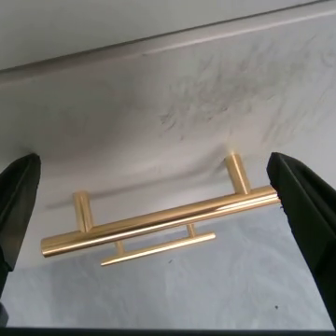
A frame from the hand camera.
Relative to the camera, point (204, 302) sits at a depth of 23.9 inches.
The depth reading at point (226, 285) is 24.4 inches.
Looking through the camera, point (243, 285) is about 24.4 inches away.
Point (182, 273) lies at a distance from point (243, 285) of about 4.8 inches.
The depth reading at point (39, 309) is 23.2 inches.
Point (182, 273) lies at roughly 24.6 inches from the camera.
